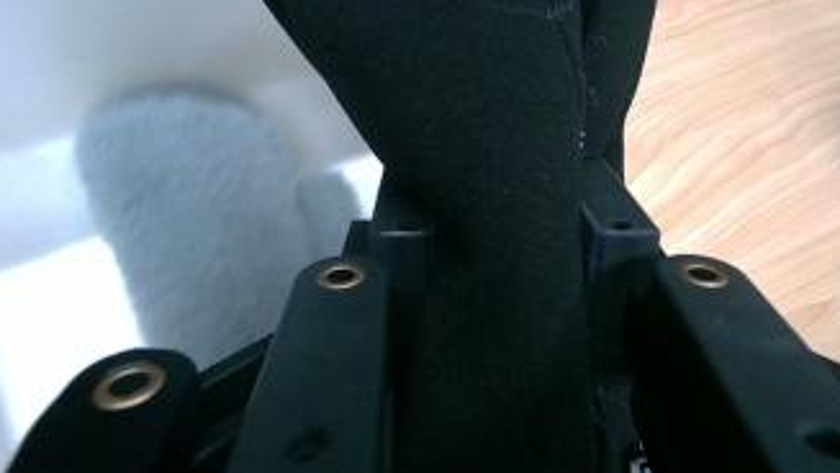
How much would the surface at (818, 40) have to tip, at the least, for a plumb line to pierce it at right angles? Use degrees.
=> 0°.
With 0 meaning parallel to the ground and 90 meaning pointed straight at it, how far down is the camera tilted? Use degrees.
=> 68°.
